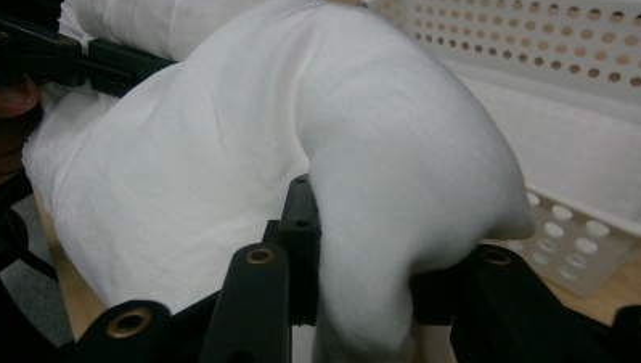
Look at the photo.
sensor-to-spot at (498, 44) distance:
13.4 in.
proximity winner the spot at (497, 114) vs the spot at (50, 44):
The spot at (50, 44).
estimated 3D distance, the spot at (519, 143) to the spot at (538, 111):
1.8 in.
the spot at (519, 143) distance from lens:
11.5 in.
